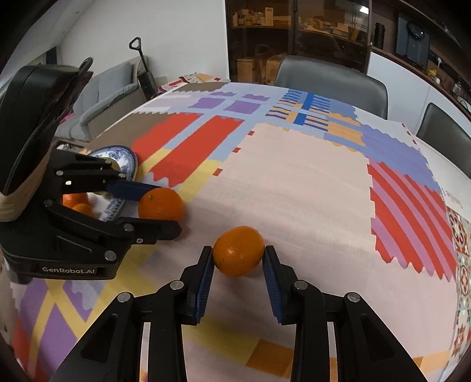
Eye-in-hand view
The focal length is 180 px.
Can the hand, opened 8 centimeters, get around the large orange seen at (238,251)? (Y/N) Y
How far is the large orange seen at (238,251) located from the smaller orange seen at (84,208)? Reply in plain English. Just about 18.0 centimeters.
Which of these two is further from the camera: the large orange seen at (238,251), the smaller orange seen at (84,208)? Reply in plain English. Looks like the smaller orange.
